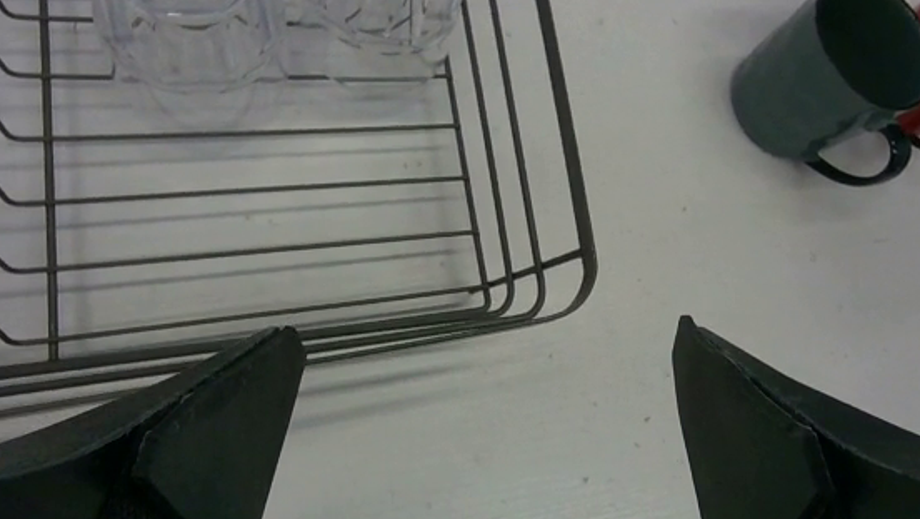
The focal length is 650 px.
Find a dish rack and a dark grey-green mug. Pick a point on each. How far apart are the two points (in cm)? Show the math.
Dish rack: pixel (392, 214), depth ≈ 34.8 cm
Dark grey-green mug: pixel (832, 77), depth ≈ 35.7 cm
Offset across the image ≈ 25.3 cm
Depth offset = 35.7 − 34.8 = 0.9 cm
Distance = √(offset across the image² + depth offset²) = √(25.3² + 0.9²) = 25.3 cm
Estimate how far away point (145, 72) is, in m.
0.266
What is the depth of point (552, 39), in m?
0.274
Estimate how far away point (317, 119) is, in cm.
34.8
